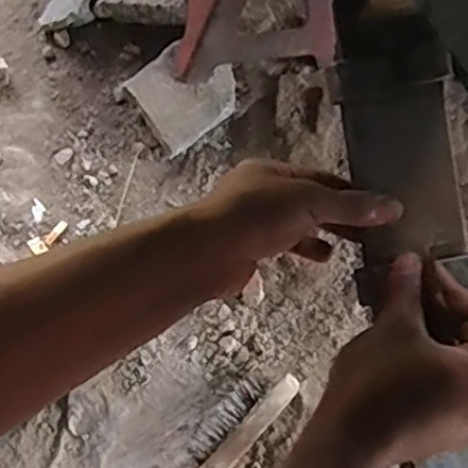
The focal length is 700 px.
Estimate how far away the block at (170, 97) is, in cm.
77.6
